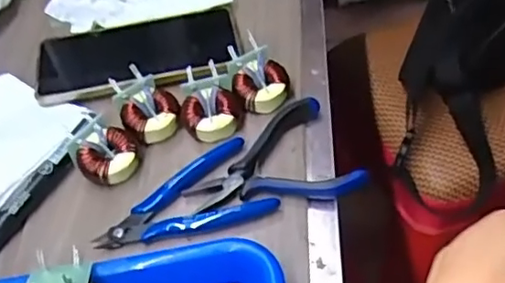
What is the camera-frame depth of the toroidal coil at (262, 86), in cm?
44.9
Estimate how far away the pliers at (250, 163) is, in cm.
41.6
